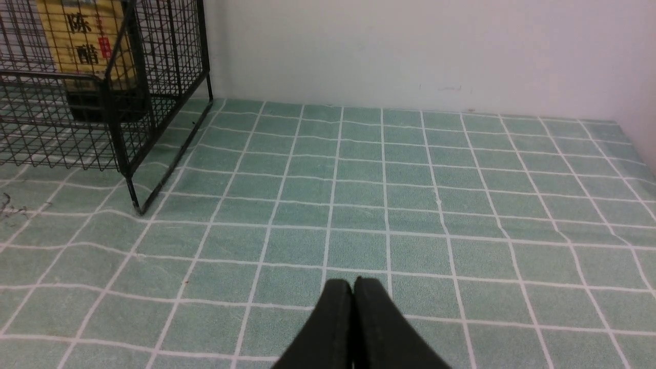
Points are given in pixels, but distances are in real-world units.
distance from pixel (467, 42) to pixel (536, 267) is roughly 0.28 metres
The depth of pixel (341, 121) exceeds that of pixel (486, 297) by 0.22 metres.
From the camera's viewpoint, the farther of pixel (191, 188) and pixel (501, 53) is pixel (501, 53).
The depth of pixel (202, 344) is 0.28 metres.
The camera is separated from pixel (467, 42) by 0.52 metres.
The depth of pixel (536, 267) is 0.35 metres.
